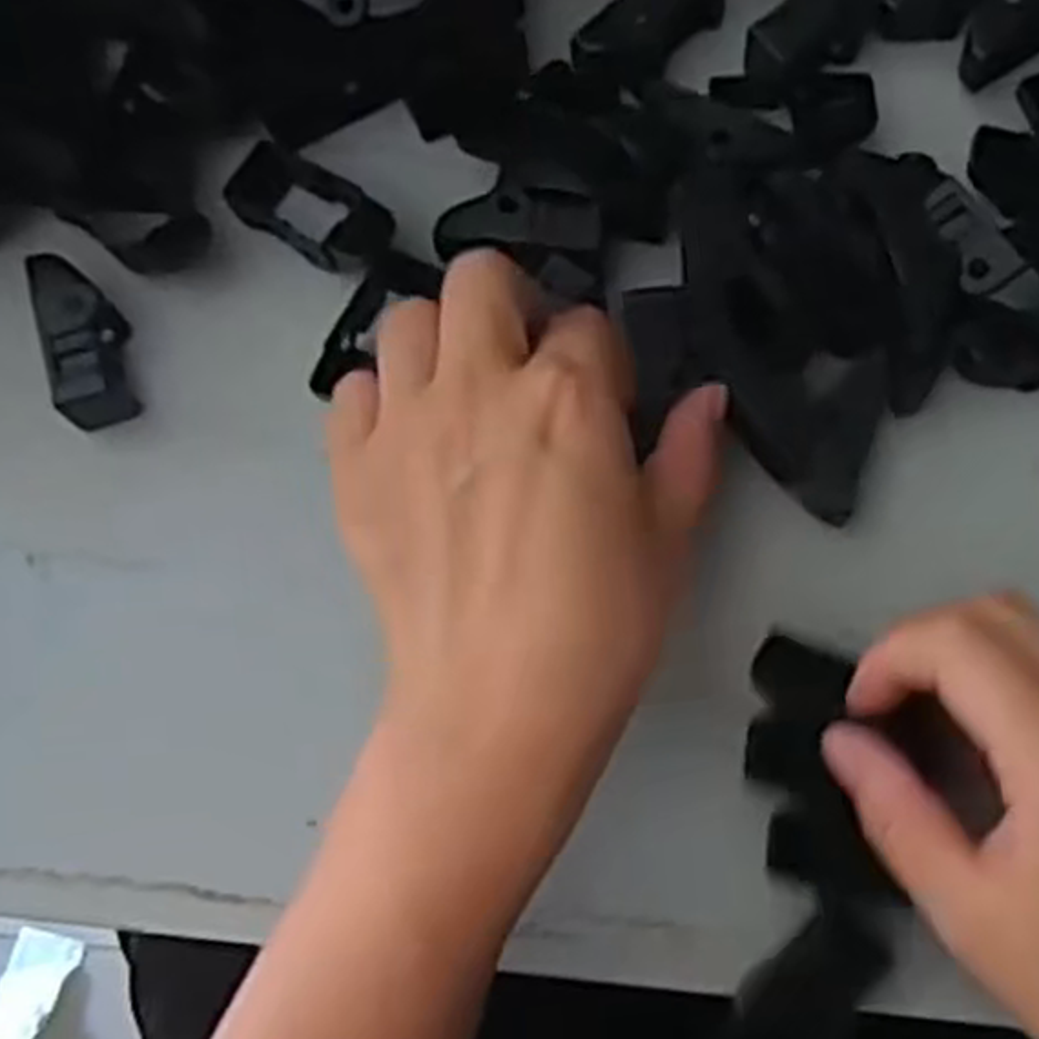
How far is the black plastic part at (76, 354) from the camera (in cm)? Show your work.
Opposite edges: (58, 255), (94, 433)
True size ~ 5.1 cm
Apparent size = sqrt((94 - 58)**2 + (433 - 255)**2) = 182 px
Focal length ~ 1310 px
Distance from the camera = focal length * true size / apparent size = 1310 * 5.1 / 182 = 36.7 cm
